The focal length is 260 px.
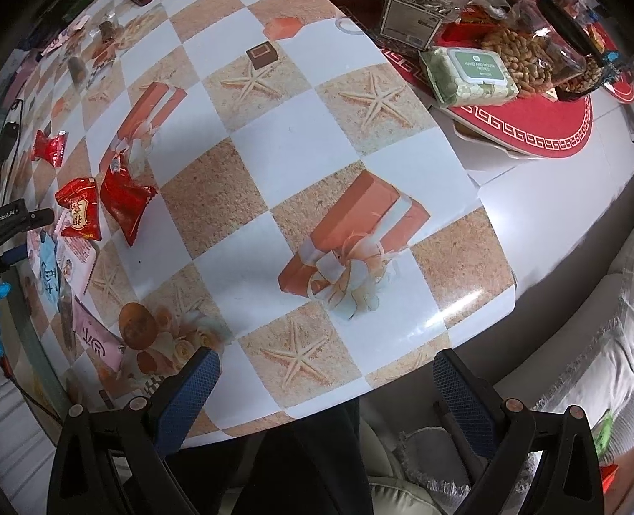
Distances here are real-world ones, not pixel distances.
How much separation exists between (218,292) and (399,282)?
0.304 ft

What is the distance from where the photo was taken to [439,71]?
209 mm

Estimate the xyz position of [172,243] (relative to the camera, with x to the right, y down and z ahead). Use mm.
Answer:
(-81, -9, 128)

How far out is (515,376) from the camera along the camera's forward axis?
43.5 cm

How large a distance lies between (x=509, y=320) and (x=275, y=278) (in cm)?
68.1

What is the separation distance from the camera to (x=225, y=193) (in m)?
0.124

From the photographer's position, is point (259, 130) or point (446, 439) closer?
point (259, 130)

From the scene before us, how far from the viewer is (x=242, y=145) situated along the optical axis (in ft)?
0.397

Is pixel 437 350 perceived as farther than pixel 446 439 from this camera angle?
No

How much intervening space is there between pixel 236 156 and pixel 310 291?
79 millimetres

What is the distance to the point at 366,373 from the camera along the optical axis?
12.4 cm

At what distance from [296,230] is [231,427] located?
130 mm

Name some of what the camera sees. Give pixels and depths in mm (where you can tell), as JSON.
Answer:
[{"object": "green wipes pack", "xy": [468, 74], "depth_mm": 194}, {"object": "red mat", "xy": [531, 123]}, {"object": "tabletop", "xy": [297, 165], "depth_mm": 120}, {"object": "pink stick pack", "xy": [94, 344]}, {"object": "blue packet", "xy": [49, 273]}]

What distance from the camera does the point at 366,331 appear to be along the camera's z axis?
123 mm

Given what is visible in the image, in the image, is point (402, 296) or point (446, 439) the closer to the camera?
point (402, 296)

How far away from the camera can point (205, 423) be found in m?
0.135

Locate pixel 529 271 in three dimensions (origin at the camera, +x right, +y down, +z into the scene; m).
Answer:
(0.596, 0.028, 0.544)

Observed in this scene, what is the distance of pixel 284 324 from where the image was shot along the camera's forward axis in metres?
0.127
